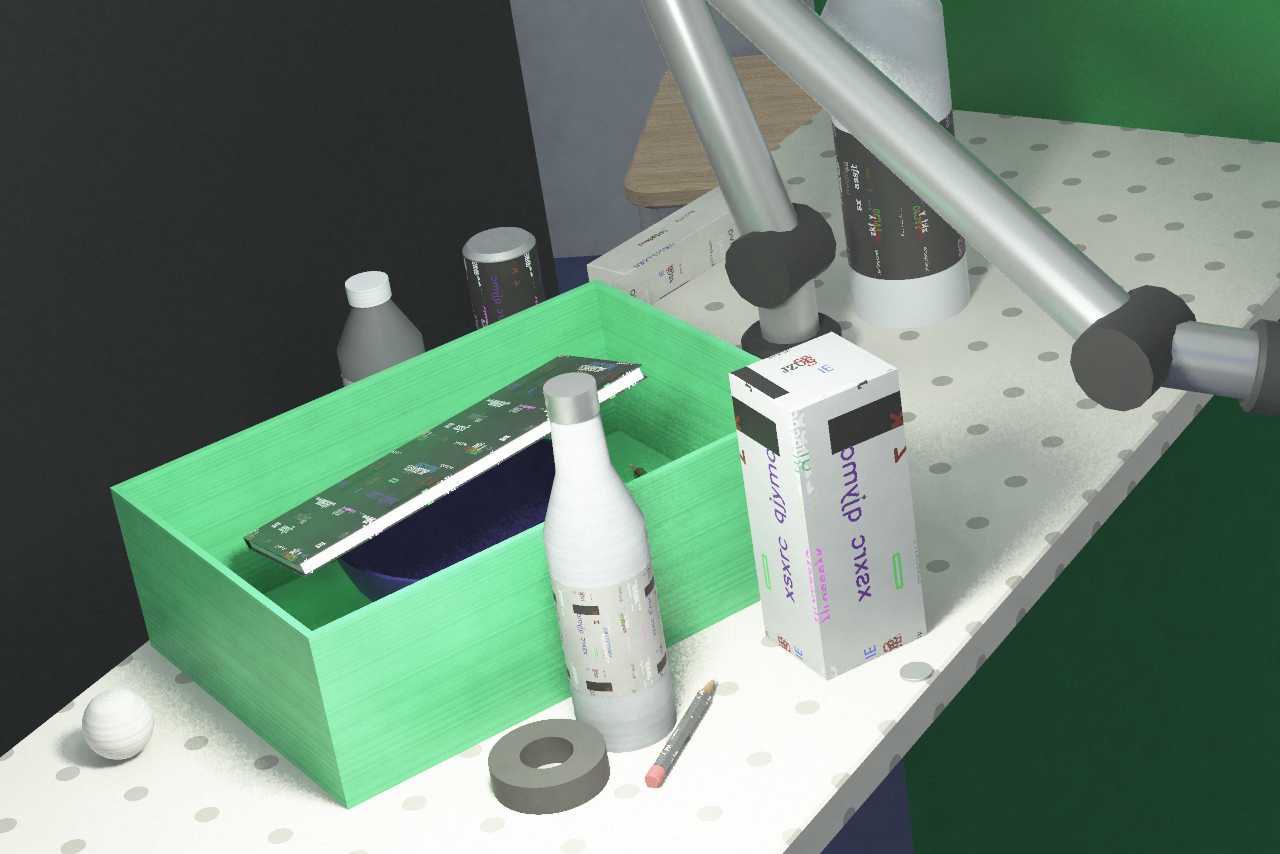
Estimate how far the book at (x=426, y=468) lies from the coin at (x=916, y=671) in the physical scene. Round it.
The coin at (x=916, y=671) and the book at (x=426, y=468) sit about 33 centimeters from each other.
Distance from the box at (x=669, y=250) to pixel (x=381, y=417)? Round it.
Pixel (x=381, y=417) and the box at (x=669, y=250) are 39 centimeters apart.
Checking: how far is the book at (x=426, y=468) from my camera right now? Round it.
The camera sees the book at (x=426, y=468) at a depth of 178 centimeters.
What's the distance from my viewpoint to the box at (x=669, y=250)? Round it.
The distance from the camera to the box at (x=669, y=250) is 223 centimeters.
